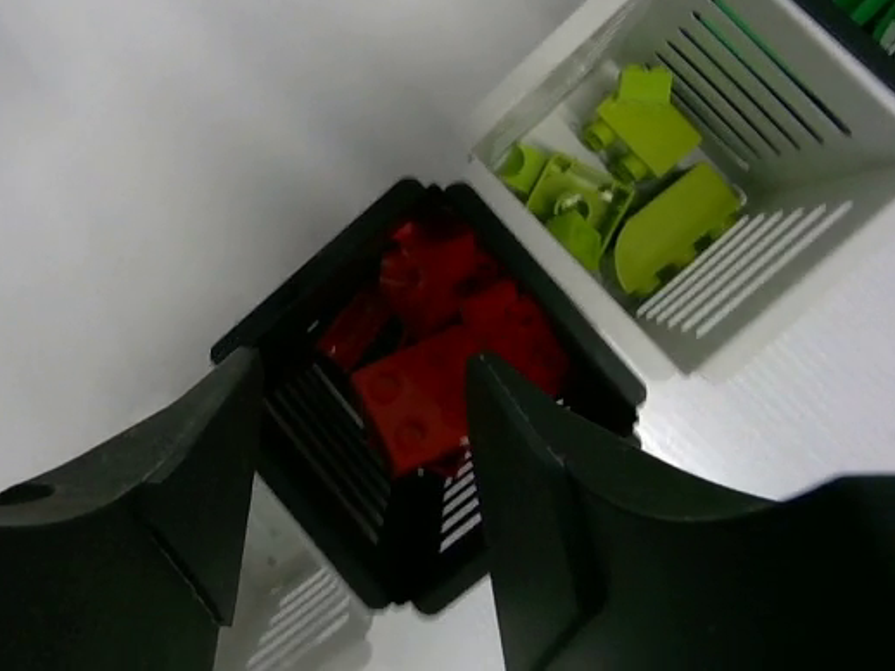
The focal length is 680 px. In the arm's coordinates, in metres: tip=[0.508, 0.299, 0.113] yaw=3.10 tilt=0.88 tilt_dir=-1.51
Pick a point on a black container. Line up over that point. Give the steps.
Black container: at (403, 540)
Spot straight below the gripper: (404, 325)
Error right in the image ≈ 0.004 m
Error up in the image ≈ -0.055 m
Image right, in the arm's axes = (cos(yaw), sin(yaw)) = (cos(3.10), sin(3.10)) = (-0.999, 0.042)
Image up, in the arm's axes = (-sin(yaw), cos(yaw)) = (-0.042, -0.999)
Move = error right · image right + error up · image up = 0.004 · (-0.999, 0.042) + (-0.055) · (-0.042, -0.999) = (-0.002, 0.055) m
Goal = tip + move = (0.508, 0.299) + (-0.002, 0.055) = (0.506, 0.354) m
Length of the move = √((-0.002)² + 0.055²) = 0.055 m
Lined up before moving (within 0.02 m)? 0.055 ≥ 0.02, so no
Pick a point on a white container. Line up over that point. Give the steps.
White container: at (806, 134)
Spot straight below the gripper: (404, 325)
Error right in the image ≈ 0.116 m
Error up in the image ≈ 0.057 m
Image right, in the arm's axes = (cos(yaw), sin(yaw)) = (cos(3.10), sin(3.10)) = (-0.999, 0.042)
Image up, in the arm's axes = (-sin(yaw), cos(yaw)) = (-0.042, -0.999)
Move = error right · image right + error up · image up = 0.116 · (-0.999, 0.042) + 0.057 · (-0.042, -0.999) = (-0.118, -0.052) m
Goal = tip + move = (0.508, 0.299) + (-0.118, -0.052) = (0.390, 0.247) m
Length of the move = √((-0.118)² + (-0.052)²) = 0.129 m
Lined up before moving (within 0.02 m)? 0.129 ≥ 0.02, so no
